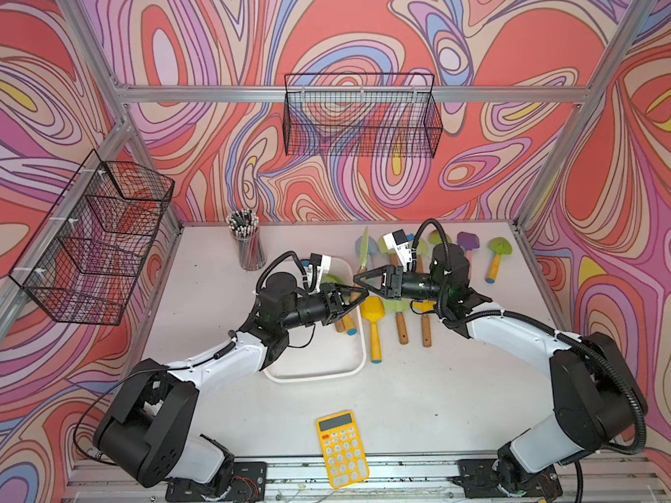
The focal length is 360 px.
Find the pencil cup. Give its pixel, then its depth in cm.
(243, 223), 97.2 cm
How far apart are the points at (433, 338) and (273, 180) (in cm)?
66.9
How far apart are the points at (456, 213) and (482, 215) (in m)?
0.09
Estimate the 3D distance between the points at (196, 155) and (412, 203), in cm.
69.5
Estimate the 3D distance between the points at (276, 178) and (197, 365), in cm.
74.3
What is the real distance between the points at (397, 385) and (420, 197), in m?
0.61
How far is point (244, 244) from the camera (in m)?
1.02
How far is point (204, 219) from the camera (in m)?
1.26
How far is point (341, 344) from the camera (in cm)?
94.6
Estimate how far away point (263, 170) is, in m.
1.11
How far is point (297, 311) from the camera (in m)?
0.71
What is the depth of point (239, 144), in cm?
104.2
